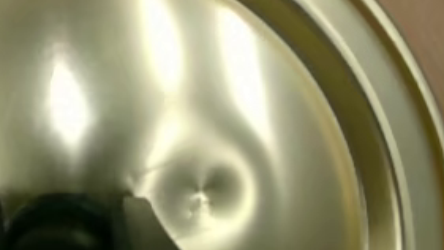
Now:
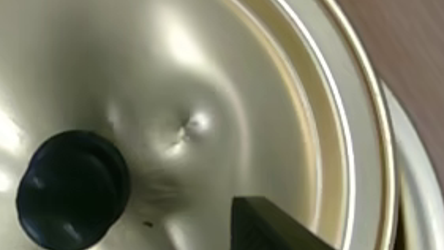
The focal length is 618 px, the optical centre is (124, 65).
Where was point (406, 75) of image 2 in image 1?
out of view
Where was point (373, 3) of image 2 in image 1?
out of view
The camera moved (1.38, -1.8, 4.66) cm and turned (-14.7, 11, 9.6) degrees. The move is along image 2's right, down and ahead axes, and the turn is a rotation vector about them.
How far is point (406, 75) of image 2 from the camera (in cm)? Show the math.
Match in image 1: out of view, so can't triangulate
Estimated depth ~ 23.1 cm
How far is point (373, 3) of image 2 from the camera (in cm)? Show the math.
Match in image 1: out of view, so can't triangulate
Estimated depth ~ 23.8 cm
